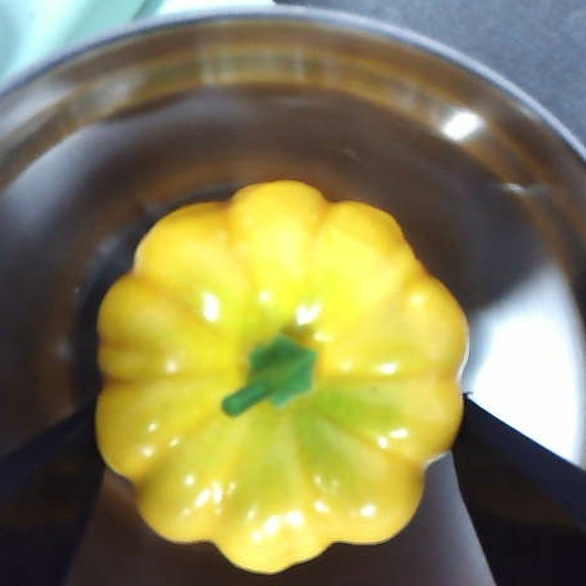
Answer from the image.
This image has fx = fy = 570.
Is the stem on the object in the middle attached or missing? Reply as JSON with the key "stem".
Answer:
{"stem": "attached"}
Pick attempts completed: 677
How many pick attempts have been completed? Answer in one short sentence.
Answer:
677 pick attempts have been completed.
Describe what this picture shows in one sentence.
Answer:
A shiny yellow toy-like pumpkin with a green stem sits over a round, reflective metal dish, with dark gripper fingers on either side of it.
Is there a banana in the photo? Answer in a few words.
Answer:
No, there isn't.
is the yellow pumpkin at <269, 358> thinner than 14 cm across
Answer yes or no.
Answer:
yes
